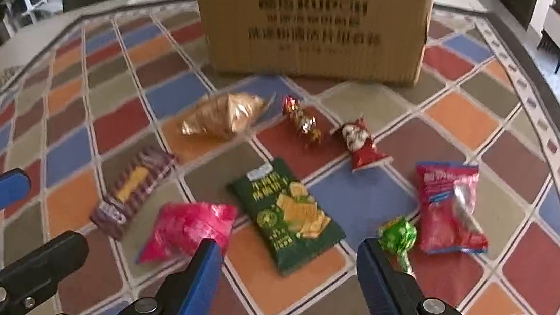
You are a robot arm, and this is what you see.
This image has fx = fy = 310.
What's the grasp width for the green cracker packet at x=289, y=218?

~0.045m.

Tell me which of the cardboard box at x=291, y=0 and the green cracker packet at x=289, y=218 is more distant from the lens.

The cardboard box.

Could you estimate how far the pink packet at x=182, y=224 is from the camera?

~0.194m.

